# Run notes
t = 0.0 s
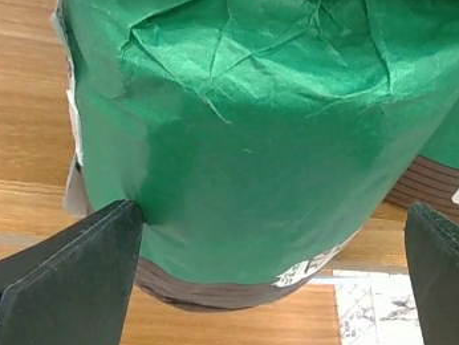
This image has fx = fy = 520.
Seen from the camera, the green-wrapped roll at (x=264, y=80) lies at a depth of 10.2 centimeters.
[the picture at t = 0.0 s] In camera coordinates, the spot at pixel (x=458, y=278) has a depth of 9.7 centimeters.
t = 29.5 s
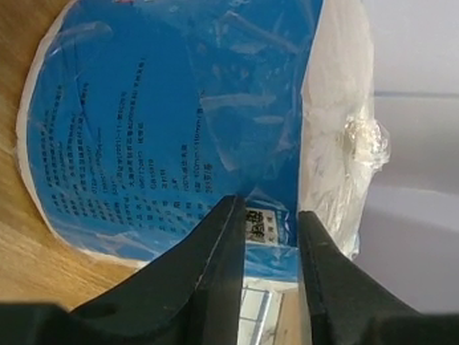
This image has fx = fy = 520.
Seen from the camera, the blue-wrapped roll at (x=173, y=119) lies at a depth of 15.3 centimeters.
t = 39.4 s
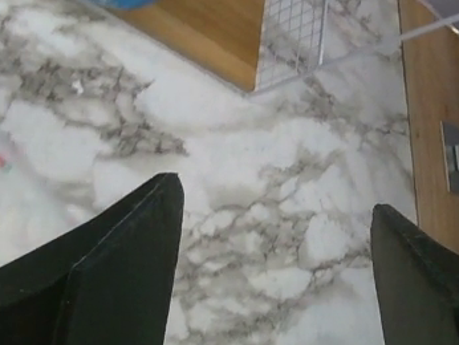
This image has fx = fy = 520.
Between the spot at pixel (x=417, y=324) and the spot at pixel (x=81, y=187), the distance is 27.0 centimeters.
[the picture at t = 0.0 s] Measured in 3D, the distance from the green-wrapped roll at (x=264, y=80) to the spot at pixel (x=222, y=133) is 1.5 centimeters.
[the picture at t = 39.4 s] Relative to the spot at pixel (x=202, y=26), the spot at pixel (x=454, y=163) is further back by 28.0 centimeters.
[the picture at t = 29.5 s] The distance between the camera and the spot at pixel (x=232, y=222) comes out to 12.5 centimeters.
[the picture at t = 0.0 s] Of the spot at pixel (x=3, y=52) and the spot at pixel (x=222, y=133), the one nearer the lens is the spot at pixel (x=222, y=133).
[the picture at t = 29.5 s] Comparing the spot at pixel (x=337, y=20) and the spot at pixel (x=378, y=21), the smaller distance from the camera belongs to the spot at pixel (x=337, y=20).
